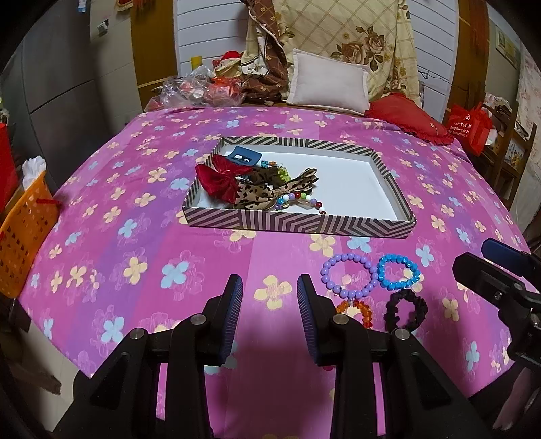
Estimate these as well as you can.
the point at <274, 116> depth estimate: 24.4 inches
the point at <245, 401> depth estimate: 5.5 inches
the point at <170, 306> depth estimate: 8.0 inches
the point at <243, 82> depth estimate: 32.6 inches
the point at <108, 134> depth estimate: 47.5 inches
the point at <233, 399> depth estimate: 5.5 inches
depth at the point at <116, 332>: 6.7 inches
